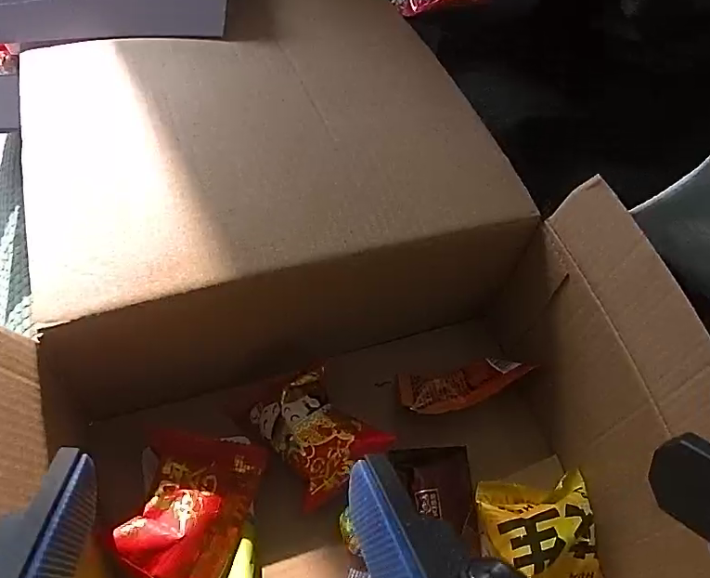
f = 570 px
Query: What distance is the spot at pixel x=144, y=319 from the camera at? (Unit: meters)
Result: 0.206 metres
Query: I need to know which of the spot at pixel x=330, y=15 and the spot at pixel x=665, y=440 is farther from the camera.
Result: the spot at pixel x=330, y=15
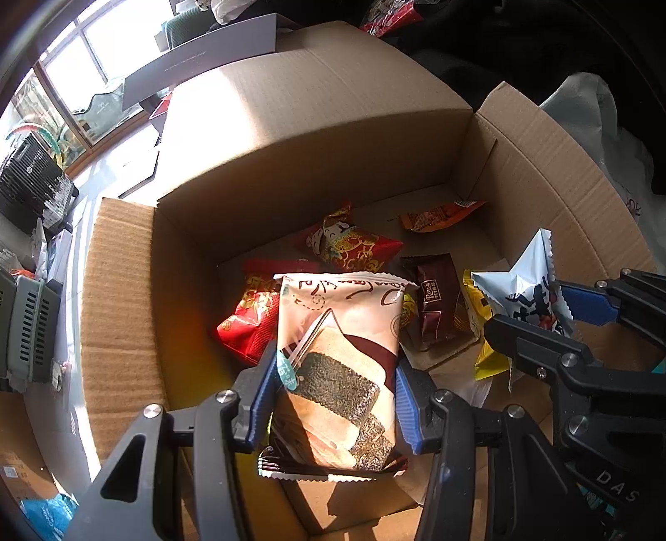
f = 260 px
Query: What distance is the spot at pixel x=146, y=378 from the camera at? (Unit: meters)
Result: 0.076 metres
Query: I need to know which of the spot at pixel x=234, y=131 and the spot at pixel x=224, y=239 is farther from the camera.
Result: the spot at pixel x=224, y=239
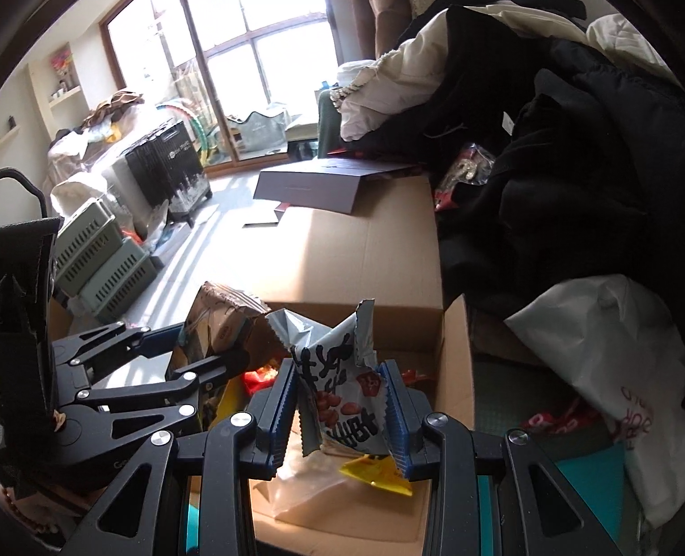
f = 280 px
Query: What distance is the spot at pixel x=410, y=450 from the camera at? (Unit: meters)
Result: 0.066 metres
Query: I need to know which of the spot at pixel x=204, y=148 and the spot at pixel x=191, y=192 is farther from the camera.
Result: the spot at pixel x=204, y=148
